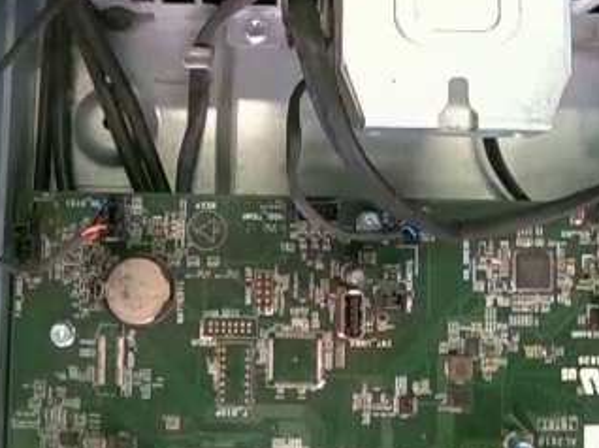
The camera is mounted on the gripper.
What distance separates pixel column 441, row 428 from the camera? Around 0.234 meters.
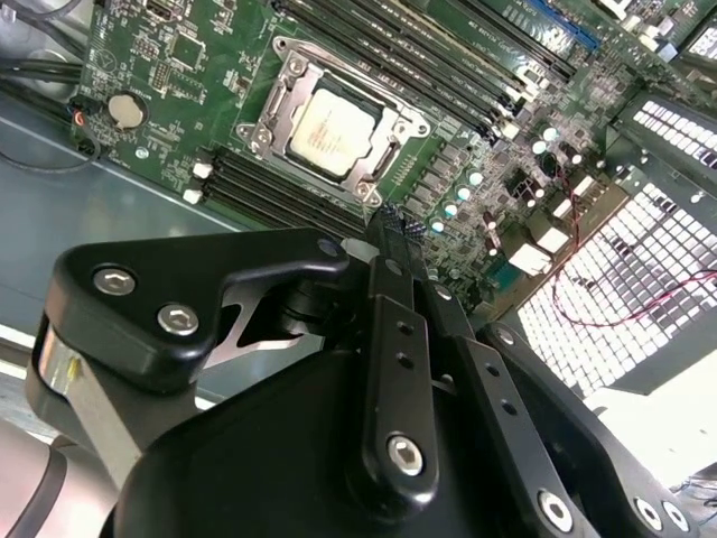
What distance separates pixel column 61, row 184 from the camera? Around 0.253 meters.
